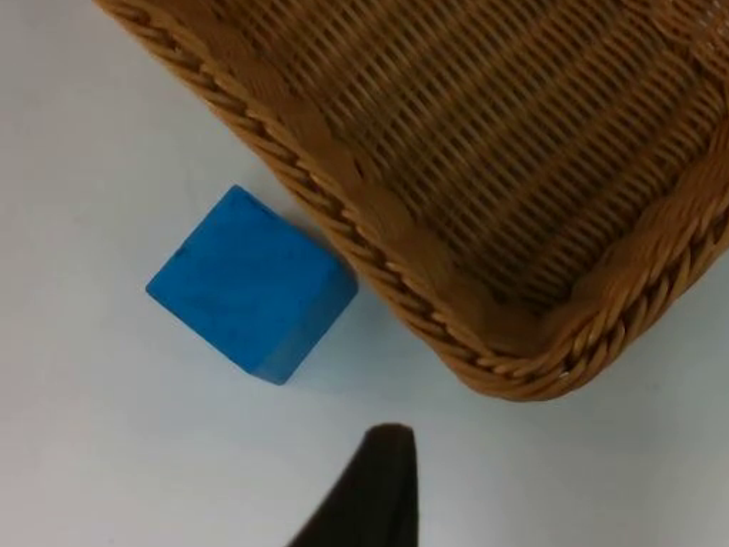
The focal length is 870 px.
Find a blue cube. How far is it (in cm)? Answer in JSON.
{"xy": [248, 282], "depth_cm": 30.3}
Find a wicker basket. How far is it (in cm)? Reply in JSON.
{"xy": [534, 96], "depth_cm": 35.4}
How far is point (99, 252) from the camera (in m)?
0.358
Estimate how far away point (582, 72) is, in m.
0.355
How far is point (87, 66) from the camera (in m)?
0.378
